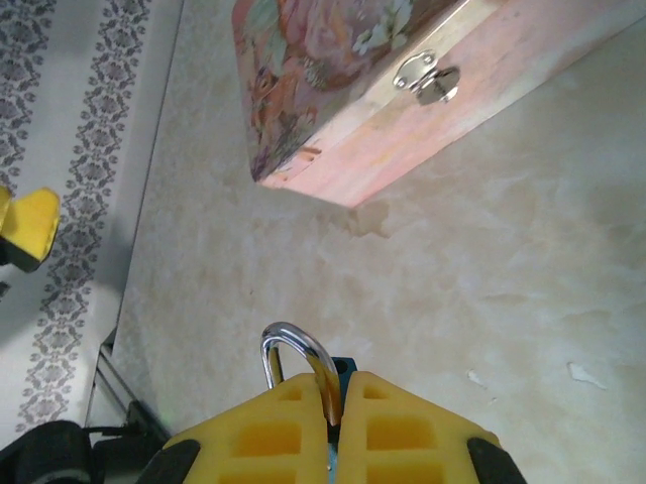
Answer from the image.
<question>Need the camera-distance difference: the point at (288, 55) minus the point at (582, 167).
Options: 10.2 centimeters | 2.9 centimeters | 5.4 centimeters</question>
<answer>5.4 centimeters</answer>
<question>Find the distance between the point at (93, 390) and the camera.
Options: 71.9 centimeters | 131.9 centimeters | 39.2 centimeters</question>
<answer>71.9 centimeters</answer>
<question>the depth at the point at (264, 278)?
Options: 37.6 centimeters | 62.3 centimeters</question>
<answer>37.6 centimeters</answer>
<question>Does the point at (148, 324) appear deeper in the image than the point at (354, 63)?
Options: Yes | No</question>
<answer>Yes</answer>
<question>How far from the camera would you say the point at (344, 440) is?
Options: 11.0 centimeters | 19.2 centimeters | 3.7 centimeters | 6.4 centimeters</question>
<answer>6.4 centimeters</answer>
